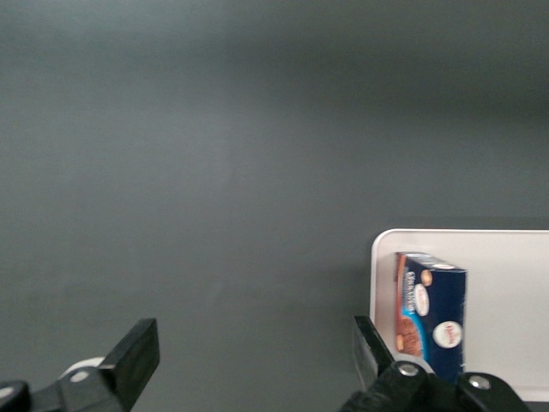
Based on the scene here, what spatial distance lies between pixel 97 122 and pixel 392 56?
0.448 meters

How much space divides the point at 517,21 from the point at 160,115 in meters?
0.538

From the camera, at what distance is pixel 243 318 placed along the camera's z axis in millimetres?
510

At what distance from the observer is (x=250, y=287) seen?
507 mm

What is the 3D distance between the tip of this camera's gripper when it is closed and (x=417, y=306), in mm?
324

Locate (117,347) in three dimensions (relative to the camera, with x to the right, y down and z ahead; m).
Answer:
(-0.060, 0.051, 0.124)

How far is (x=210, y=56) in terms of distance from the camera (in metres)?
0.488

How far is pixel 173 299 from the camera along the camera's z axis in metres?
0.508

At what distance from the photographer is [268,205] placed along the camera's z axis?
0.500 meters

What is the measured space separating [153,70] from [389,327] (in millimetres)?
521

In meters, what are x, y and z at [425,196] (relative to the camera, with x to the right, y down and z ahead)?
(0.223, -0.020, 0.499)

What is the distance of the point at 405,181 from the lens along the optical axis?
0.498 m

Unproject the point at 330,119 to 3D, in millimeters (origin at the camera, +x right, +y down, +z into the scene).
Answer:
(79, -134, 492)

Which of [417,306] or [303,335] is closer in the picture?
[417,306]

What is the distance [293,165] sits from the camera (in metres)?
0.497

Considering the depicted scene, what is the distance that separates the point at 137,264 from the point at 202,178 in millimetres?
166

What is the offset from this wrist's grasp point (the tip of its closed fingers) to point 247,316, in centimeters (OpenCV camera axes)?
(-3.3, 11.0, 34.6)

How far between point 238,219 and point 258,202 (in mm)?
40

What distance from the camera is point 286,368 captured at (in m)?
0.513

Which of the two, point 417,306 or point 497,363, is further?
point 497,363

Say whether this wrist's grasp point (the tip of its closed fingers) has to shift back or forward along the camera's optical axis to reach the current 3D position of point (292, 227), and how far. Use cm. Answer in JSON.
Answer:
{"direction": "forward", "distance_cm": 34.0}

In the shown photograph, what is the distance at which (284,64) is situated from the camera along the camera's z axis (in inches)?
19.21

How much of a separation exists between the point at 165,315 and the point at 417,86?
0.512 metres

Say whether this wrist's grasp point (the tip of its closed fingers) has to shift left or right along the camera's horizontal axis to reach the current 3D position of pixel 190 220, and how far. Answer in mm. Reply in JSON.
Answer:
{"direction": "left", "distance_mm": 118}
